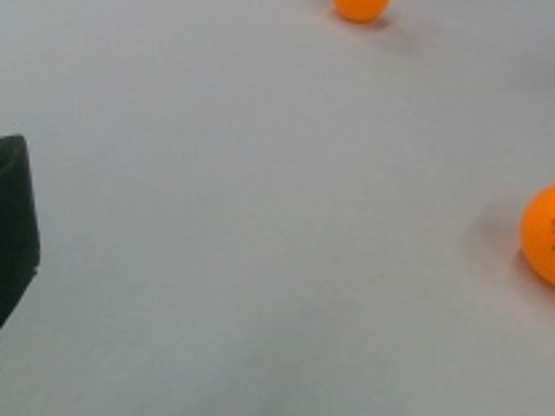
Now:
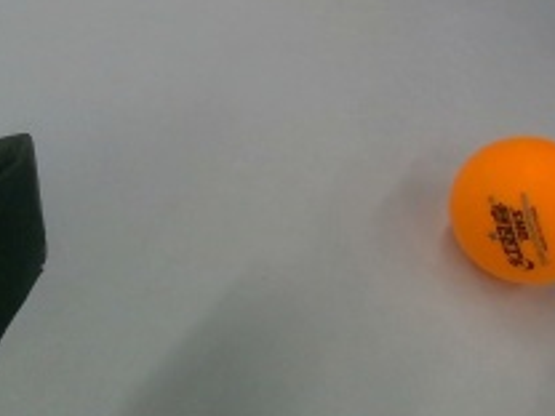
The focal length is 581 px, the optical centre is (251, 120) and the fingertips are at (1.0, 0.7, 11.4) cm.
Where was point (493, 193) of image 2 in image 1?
out of view
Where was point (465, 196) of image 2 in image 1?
[534, 220]
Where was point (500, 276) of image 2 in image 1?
out of view
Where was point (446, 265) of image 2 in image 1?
[517, 278]
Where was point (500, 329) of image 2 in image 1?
out of view
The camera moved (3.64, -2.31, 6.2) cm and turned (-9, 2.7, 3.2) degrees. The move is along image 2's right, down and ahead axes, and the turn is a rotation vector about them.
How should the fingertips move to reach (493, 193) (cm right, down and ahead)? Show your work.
Match in image 1: out of view, so can't triangulate
Estimated depth ≈ 15.0 cm
Right of the camera = (x - centre x) * depth / focal length = (493 - 251) * 15.0 / 581 = 6.2 cm
Down from the camera = (y - centre y) * depth / focal length = (193 - 120) * 15.0 / 581 = 1.9 cm
From the fingertips = (right, down, depth) - fingertips = (6.2, 1.9, 15.0) - (1.0, 0.7, 11.4) = (5.2, 1.2, 3.6) cm
Would closing now pinch that exact spot? no
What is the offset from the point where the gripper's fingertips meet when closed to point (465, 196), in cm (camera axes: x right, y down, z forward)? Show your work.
Match in image 1: (534, 220)
Lens distortion: small
Without the rotation = (534, 220) rotated by (9, -2.7, -3.2) degrees = (500, 112)
Disparity in y = 112 - 196 = -84 px
Pixels from centre = 112 - 120 = -8 px
Depth = (focal length * move down - pixels from centre * move ahead) / disparity = (581 * (-2.31) - (-8) * 6.2) / (-84) = (-1342.11 - (-49.6)) / (-84) = -1292.51 / (-84) = 15.4 cm
Right of the camera = (x - centre x) * depth / focal length = (465 - 251) * 15.4 / 581 = 5.7 cm
Down from the camera = (y - centre y) * depth / focal length = (196 - 120) * 15.4 / 581 = 2.0 cm
From the fingertips = (right, down, depth) - fingertips = (5.7, 2.0, 15.4) - (1.0, 0.7, 11.4) = (4.7, 1.3, 4.0) cm
Would closing now pinch that exact spot? no
